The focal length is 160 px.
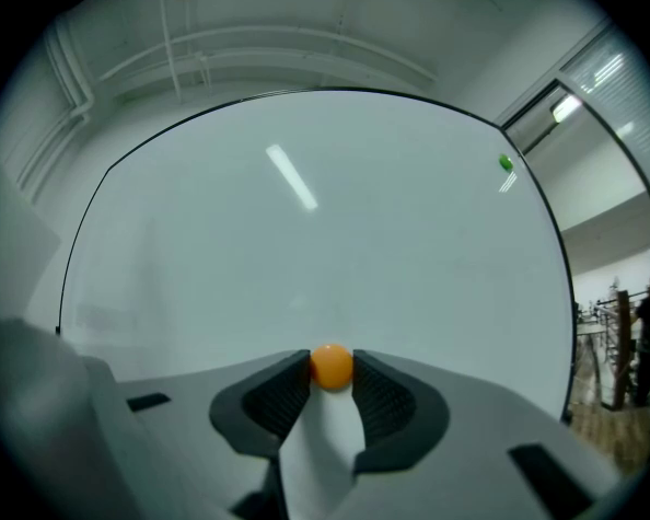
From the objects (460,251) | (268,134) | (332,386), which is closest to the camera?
(332,386)

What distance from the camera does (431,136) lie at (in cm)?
17.7

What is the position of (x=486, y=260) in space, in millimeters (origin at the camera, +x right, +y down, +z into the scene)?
(155, -1, 119)

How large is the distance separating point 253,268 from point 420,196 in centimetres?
16.8

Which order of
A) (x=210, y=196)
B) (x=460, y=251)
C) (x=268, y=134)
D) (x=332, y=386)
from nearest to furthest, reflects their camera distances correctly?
1. (x=332, y=386)
2. (x=460, y=251)
3. (x=210, y=196)
4. (x=268, y=134)

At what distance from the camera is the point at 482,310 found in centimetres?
10.5

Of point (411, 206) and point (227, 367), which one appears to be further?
point (411, 206)

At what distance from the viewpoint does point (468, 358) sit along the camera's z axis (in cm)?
9.4

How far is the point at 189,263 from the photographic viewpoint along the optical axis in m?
0.134

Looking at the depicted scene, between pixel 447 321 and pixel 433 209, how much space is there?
0.103 meters

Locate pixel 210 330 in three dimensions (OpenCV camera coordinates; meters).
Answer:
(-0.094, 0.056, 0.114)

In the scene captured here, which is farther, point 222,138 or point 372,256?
point 222,138

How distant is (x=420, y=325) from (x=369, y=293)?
0.154 ft

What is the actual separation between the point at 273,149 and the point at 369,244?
0.533ft

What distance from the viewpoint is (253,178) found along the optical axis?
16.1 cm

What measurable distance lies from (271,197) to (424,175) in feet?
0.528

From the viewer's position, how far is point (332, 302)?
117 mm

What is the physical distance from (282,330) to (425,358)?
108mm

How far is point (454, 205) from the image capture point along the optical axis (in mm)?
139

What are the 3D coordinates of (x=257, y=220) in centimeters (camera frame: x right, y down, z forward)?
(-6.1, -3.6, 14.3)

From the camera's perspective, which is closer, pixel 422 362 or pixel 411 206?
pixel 422 362

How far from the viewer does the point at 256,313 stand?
0.385 ft

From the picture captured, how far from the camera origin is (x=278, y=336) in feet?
0.365
